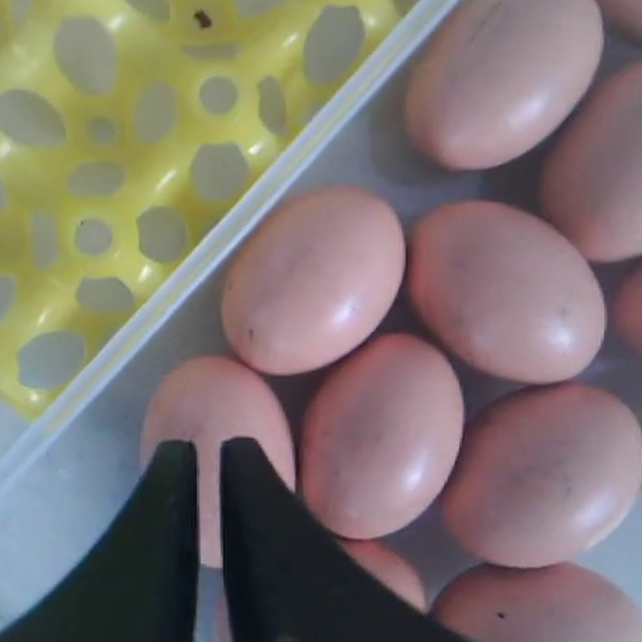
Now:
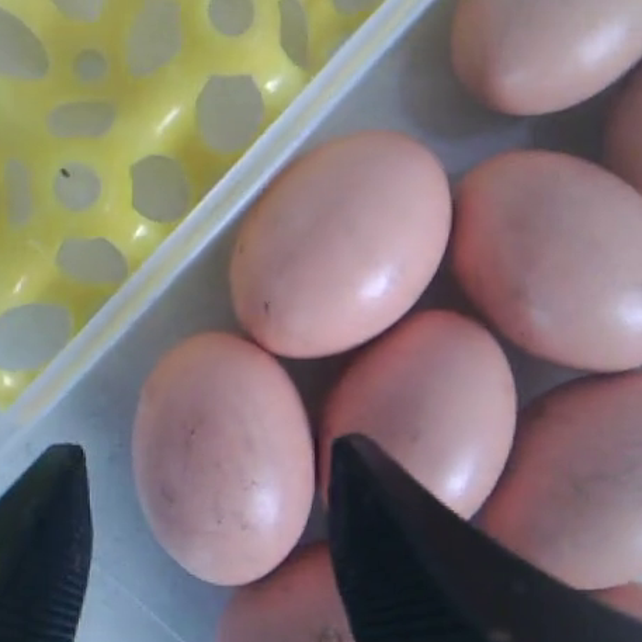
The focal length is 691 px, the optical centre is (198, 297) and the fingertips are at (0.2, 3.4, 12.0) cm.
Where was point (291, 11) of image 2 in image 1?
[270, 90]
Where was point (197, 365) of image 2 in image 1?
[194, 383]
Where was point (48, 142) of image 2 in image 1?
[67, 198]
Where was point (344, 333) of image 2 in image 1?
[317, 354]
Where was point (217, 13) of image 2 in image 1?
[206, 96]
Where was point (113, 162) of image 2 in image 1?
[122, 215]
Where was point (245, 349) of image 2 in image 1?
[234, 368]
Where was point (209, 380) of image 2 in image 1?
[205, 395]
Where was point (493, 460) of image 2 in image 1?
[444, 458]
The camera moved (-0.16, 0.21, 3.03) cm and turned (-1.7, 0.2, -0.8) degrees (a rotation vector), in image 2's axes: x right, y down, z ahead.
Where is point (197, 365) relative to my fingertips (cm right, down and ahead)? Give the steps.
Same point in image 1: (194, 383)
Lens distortion: small
Corrected for the turn = (194, 383) rotated by (1.7, -0.2, 0.8) degrees = (191, 362)
Parallax in x = 191 - 197 = -6 px, too small to triangulate
Depth ≈ 15.6 cm
Right of the camera = (x - centre x) * depth / focal length = (197 - 198) * 15.6 / 691 = 0.0 cm
Down from the camera = (y - centre y) * depth / focal length = (365 - 297) * 15.6 / 691 = 1.5 cm
From the fingertips = (right, down, depth) - fingertips = (0.0, 1.5, 15.6) - (0.2, 3.4, 12.0) = (-0.2, -1.9, 3.6) cm
Between the fingers? no
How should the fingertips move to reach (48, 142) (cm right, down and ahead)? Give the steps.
Same point in image 1: (67, 198)
Lens distortion: small
Corrected for the turn = (67, 198) rotated by (1.7, -0.2, 0.8) degrees = (65, 175)
Parallax in y = 175 - 142 = 33 px
Pixels from centre = 175 - 297 = -122 px
Depth = (focal length * move down - pixels from centre * move ahead) / parallax = (691 * 0.21 - (-122) * 3.03) / 33 = (145.11 - (-369.66)) / 33 = 514.77 / 33 = 15.6 cm
Right of the camera = (x - centre x) * depth / focal length = (48 - 198) * 15.6 / 691 = -3.4 cm
Down from the camera = (y - centre y) * depth / focal length = (142 - 297) * 15.6 / 691 = -3.5 cm
From the fingertips = (right, down, depth) - fingertips = (-3.4, -3.5, 15.6) - (0.2, 3.4, 12.0) = (-3.6, -6.9, 3.6) cm
Between the fingers? no
